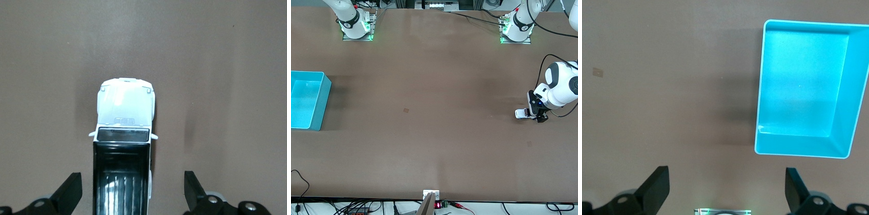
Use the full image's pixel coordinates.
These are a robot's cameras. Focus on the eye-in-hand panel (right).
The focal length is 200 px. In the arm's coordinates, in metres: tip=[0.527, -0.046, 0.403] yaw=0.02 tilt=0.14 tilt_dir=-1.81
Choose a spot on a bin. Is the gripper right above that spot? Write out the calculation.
Bin: pixel (856, 94)
Going straight down, the gripper lands at: (742, 85)
Gap right in the image ≈ 0.275 m
Gap up in the image ≈ -0.008 m
Image right, in the arm's axes = (cos(yaw), sin(yaw)) = (cos(0.02), sin(0.02)) = (1.000, 0.020)
Image up, in the arm's axes = (-sin(yaw), cos(yaw)) = (-0.020, 1.000)
Move = gap right × image right + gap up × image up = 0.275 × (1.000, 0.020) + (-0.008) × (-0.020, 1.000) = (0.275, -0.002) m
New position = tip + move = (0.527, -0.046) + (0.275, -0.002) = (0.802, -0.048) m
Length of the move = √(0.275² + (-0.002)²) = 0.275 m
Lined up (within 0.02 m)? 0.275 ≥ 0.02, so no
